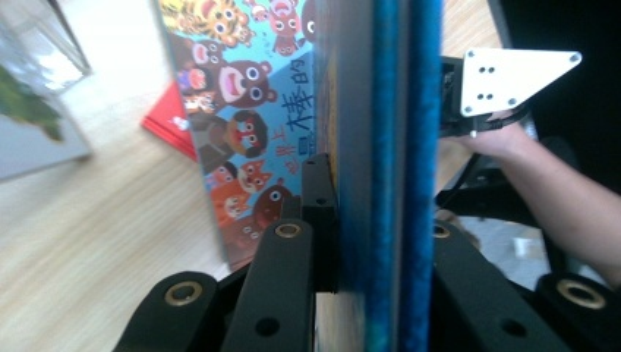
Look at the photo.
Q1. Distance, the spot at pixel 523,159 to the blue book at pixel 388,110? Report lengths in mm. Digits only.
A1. 365

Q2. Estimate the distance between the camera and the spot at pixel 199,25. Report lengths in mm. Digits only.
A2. 270

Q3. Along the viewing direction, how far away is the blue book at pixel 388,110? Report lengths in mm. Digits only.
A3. 49

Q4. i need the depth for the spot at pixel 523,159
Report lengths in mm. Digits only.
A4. 341

